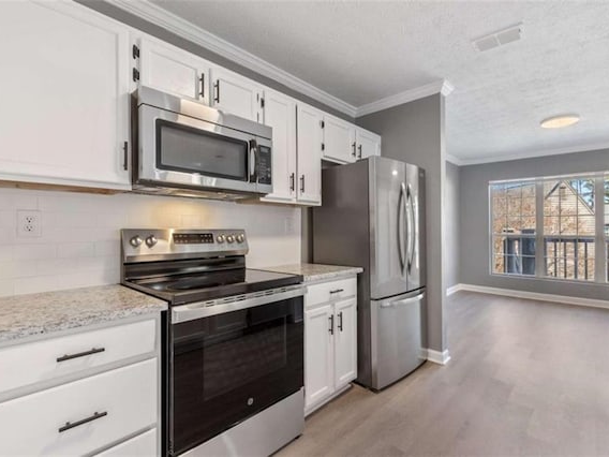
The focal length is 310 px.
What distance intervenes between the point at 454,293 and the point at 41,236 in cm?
631

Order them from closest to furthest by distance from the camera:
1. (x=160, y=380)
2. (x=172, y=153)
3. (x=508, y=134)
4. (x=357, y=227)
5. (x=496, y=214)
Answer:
(x=160, y=380)
(x=172, y=153)
(x=357, y=227)
(x=508, y=134)
(x=496, y=214)

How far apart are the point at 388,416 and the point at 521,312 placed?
3.71 m

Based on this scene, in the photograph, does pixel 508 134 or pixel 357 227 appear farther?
pixel 508 134

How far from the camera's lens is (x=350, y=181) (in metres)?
2.63

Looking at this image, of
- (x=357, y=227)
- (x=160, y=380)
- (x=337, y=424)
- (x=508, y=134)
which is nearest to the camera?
(x=160, y=380)

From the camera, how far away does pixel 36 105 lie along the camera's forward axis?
1390mm

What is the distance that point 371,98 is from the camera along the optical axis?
131 inches

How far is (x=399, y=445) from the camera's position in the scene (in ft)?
6.08

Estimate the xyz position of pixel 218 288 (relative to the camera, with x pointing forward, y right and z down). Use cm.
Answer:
(157, -43, 29)

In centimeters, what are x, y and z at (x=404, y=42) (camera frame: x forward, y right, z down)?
(234, 76, -140)

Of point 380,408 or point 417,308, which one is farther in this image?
point 417,308

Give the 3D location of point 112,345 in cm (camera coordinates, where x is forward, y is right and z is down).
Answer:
(126, -76, 47)

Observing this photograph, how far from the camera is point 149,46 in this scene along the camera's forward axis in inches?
68.0

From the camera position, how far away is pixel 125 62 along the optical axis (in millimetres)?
1640

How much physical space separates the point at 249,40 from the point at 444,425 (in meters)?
3.02

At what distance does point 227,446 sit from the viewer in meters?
1.58

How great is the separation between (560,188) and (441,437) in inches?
216

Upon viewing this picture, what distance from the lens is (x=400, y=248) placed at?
2685 mm

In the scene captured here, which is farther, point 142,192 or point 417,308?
point 417,308

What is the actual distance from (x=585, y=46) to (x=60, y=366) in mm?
3789

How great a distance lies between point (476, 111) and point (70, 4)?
3886 millimetres

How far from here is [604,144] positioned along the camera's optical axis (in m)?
4.94
